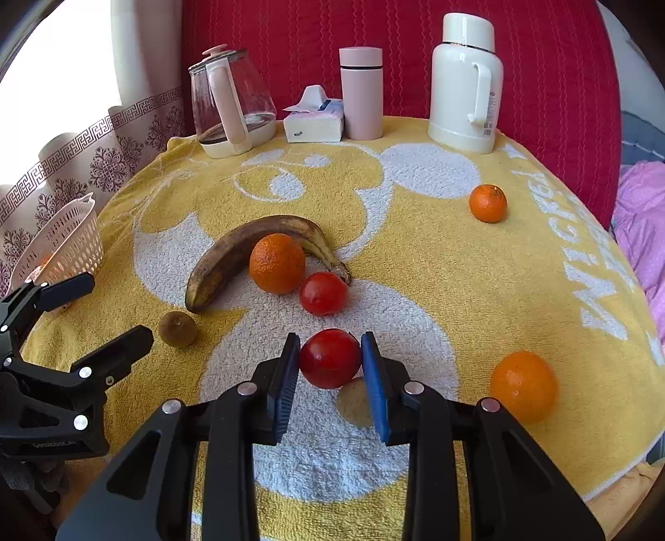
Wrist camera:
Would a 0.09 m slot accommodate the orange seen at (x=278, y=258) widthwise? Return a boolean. True
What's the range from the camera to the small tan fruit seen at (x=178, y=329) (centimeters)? I'd say 14.3 cm.
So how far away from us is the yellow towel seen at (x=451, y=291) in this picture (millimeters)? The camera is 167 mm from the yellow towel seen at (x=451, y=291).
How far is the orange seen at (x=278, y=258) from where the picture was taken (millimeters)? Around 159 mm.
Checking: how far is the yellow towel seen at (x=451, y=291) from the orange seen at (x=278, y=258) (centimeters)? Best guess: 12.1 cm.
